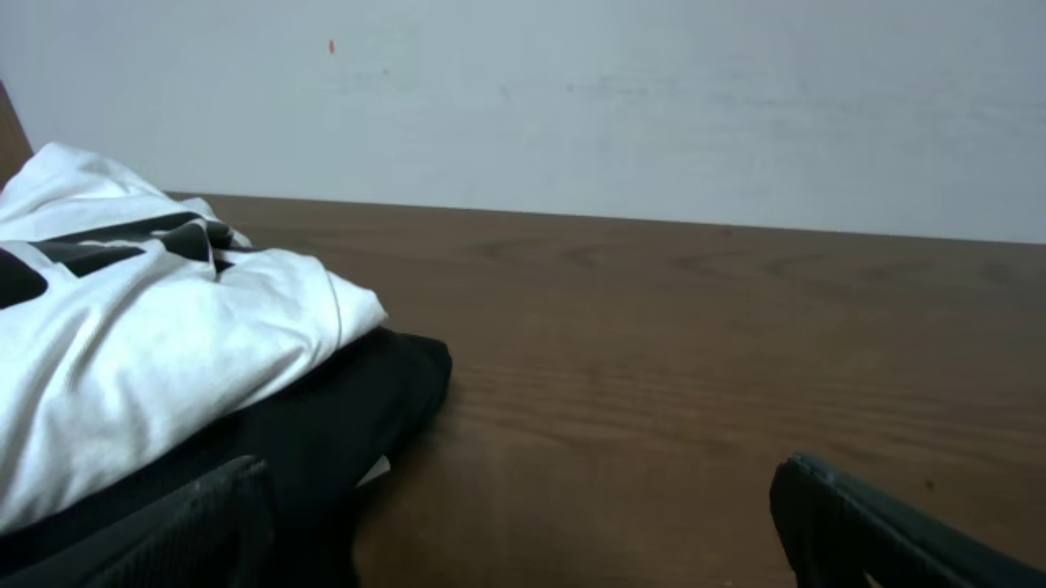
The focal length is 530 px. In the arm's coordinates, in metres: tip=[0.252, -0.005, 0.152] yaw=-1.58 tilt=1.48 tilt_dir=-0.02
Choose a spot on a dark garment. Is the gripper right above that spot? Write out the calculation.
Dark garment: at (347, 415)
Where the gripper would land: below the image
Gap right in the image: about -0.068 m
Gap up in the image: about 0.101 m
Image right, in the arm's axes = (cos(yaw), sin(yaw)) = (cos(-1.58), sin(-1.58)) = (-0.009, -1.000)
Image up, in the arm's axes = (-sin(yaw), cos(yaw)) = (1.000, -0.009)
Move = gap right * image right + gap up * image up = -0.068 * (-0.009, -1.000) + 0.101 * (1.000, -0.009) = (0.102, 0.067) m
Goal = tip + move = (0.252, -0.005) + (0.102, 0.067) = (0.354, 0.062) m
Distance to move = sqrt(0.102^2 + 0.067^2) = 0.122 m
Lined up (within 0.02 m)? 0.122 >= 0.02, so no
